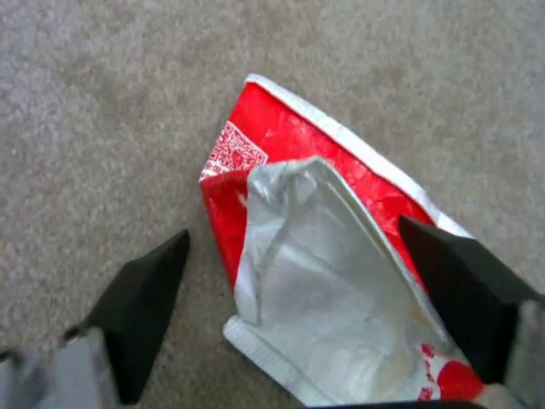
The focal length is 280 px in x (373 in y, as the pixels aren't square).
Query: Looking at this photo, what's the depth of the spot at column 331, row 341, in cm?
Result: The camera is 11.3 cm from the spot at column 331, row 341.
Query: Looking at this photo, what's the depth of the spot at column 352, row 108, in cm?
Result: The camera is 17.6 cm from the spot at column 352, row 108.
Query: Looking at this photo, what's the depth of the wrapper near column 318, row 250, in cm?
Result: The camera is 10.5 cm from the wrapper near column 318, row 250.
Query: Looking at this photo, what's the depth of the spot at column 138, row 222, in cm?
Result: The camera is 12.3 cm from the spot at column 138, row 222.
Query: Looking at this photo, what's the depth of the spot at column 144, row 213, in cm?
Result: The camera is 12.5 cm from the spot at column 144, row 213.
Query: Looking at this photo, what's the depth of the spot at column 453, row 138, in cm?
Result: The camera is 19.1 cm from the spot at column 453, row 138.
